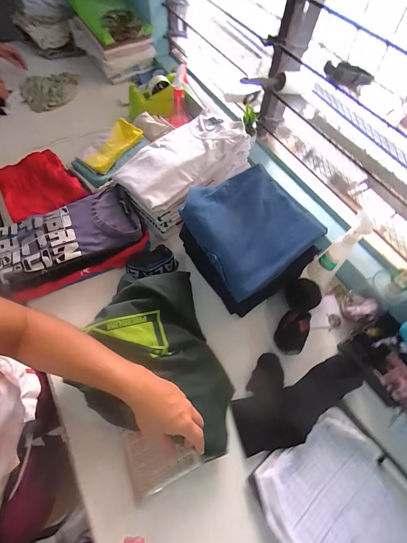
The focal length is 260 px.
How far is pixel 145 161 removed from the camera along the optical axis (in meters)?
0.643

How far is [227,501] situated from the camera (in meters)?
0.437

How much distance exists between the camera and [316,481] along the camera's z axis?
0.452m

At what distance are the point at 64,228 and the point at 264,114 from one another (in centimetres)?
62.8

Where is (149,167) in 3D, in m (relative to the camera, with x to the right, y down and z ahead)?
(-0.134, -0.258, 0.635)

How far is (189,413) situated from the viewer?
1.093 ft

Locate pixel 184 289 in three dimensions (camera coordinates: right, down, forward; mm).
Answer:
(-41, 39, 553)

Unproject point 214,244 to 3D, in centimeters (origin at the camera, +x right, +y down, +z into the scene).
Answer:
(2.3, -5.8, 54.2)

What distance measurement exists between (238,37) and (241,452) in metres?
1.295

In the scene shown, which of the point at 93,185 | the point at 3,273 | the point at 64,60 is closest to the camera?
the point at 3,273

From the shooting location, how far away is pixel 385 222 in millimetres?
697

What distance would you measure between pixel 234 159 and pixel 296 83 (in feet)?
0.771

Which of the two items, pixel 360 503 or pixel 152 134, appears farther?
pixel 152 134

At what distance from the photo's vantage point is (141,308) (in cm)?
54.1

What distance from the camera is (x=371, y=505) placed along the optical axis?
0.442 meters

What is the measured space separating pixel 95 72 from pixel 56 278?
0.952 meters

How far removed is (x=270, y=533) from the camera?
41.0cm

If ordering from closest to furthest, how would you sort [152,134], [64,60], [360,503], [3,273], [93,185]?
1. [360,503]
2. [3,273]
3. [93,185]
4. [152,134]
5. [64,60]

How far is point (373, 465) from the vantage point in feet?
1.523

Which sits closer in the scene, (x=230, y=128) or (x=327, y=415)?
(x=327, y=415)

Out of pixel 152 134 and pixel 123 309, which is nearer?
pixel 123 309

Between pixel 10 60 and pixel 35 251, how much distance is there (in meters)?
0.888

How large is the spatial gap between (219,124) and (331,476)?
0.807 m
